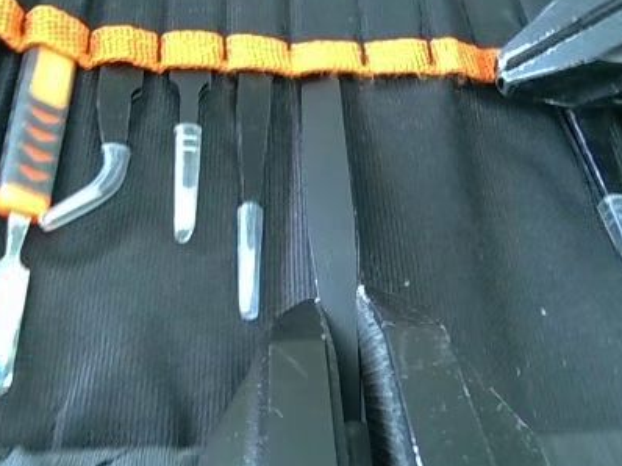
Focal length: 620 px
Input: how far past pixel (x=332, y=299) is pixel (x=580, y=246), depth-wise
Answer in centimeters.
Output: 3.2
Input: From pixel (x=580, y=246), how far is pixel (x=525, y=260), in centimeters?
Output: 1.4
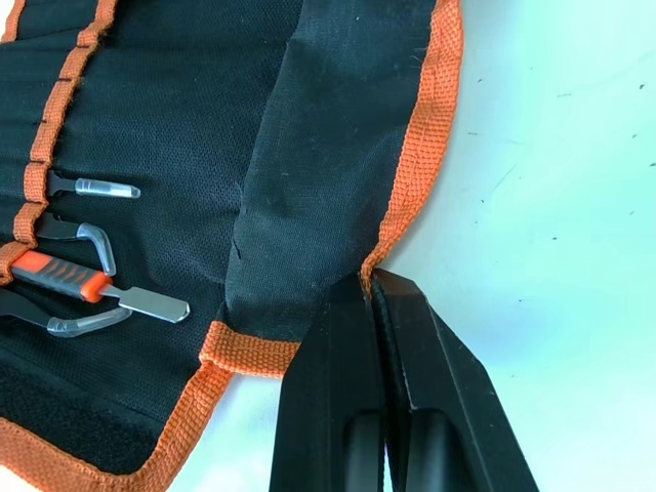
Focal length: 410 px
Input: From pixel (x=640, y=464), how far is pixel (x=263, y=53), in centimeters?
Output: 14.2
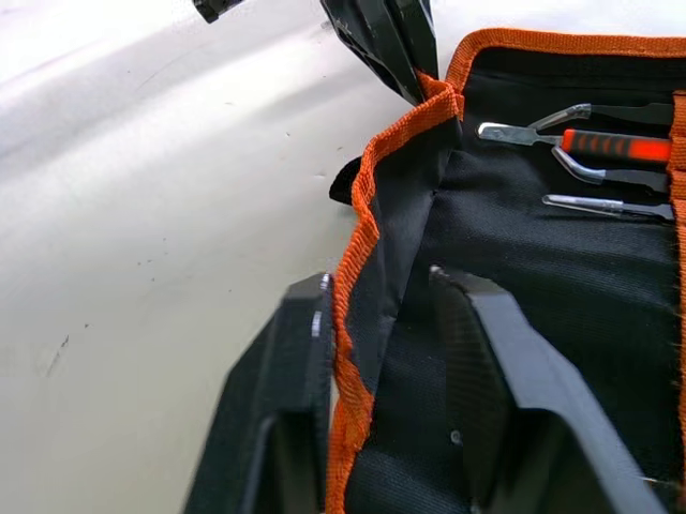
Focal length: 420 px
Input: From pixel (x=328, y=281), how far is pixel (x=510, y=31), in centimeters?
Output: 14.4
